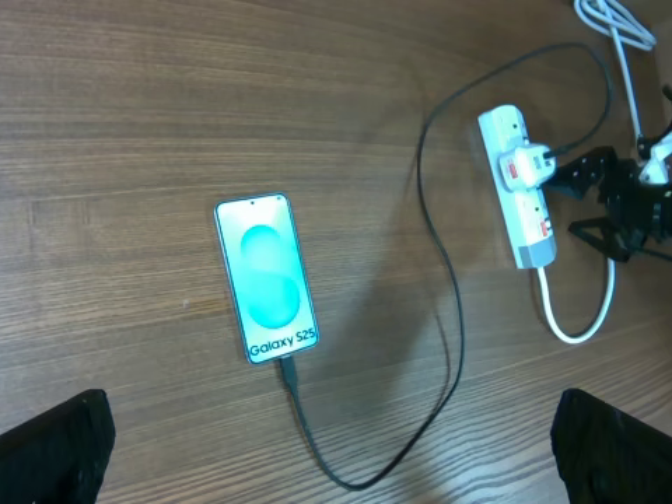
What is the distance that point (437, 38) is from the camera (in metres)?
0.56

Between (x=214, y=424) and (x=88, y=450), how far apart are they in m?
0.33

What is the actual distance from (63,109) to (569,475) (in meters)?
0.41

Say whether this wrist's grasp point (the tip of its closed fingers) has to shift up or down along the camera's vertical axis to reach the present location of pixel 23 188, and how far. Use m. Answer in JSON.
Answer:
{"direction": "up", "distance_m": 0.082}

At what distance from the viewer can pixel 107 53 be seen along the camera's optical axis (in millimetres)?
378

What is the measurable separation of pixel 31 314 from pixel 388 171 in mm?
357

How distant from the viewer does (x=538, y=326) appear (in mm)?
591

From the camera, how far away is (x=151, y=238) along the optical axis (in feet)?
1.25

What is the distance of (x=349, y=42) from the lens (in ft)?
1.63

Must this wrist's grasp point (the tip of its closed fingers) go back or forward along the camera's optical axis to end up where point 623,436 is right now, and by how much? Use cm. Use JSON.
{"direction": "back", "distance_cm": 2.2}

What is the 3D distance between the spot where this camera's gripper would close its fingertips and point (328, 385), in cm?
35.9

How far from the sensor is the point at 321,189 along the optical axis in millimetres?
461

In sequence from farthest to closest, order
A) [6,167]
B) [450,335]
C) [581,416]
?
[450,335] → [6,167] → [581,416]

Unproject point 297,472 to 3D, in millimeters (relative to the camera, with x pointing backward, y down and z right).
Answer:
(-416, 203, -36)

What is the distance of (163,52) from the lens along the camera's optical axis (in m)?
0.40

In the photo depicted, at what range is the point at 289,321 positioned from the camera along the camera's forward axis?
0.42 meters

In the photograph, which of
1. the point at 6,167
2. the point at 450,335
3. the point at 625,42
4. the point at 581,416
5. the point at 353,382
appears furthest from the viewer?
the point at 625,42

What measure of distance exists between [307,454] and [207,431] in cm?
9.8

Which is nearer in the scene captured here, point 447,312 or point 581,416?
point 581,416

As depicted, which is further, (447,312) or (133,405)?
(447,312)

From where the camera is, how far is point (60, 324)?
0.34 m

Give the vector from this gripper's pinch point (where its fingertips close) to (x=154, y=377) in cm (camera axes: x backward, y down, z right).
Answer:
(-27.3, 6.8, -14.7)

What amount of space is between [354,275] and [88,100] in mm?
284

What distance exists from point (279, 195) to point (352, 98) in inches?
5.81

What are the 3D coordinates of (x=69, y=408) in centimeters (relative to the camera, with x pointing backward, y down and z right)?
(-8.1, 2.8, -4.8)

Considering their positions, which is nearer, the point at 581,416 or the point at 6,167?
the point at 581,416

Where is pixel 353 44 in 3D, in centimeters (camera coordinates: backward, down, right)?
(-50.0, -23.0, 1.9)
